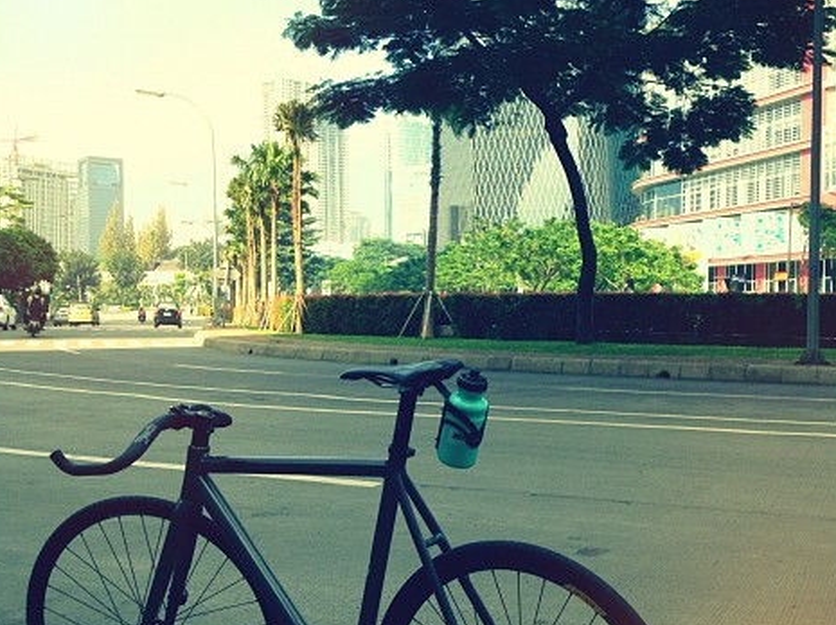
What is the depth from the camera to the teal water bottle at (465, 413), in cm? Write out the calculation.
Edge pixels: (474, 370), (453, 469)
Real span across the view ~ 24.3 cm
Apparent span = sqrt((474 - 453)**2 + (469 - 370)**2) = 101 px
Focal length ~ 1190 px
Distance from the camera = focal length * real span / apparent span = 1190 * 24.3 / 101 = 286.3 cm
